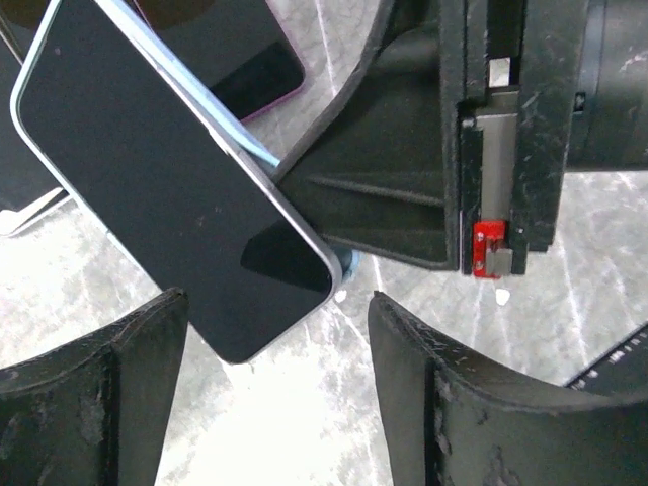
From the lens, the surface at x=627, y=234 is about 12.0 in away.
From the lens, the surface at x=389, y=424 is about 4.6 in away.
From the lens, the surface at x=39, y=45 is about 6.1 in away.
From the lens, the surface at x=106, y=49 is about 5.9 in away.
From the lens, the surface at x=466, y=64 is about 3.9 in away.
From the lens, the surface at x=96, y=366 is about 3.2 in away.
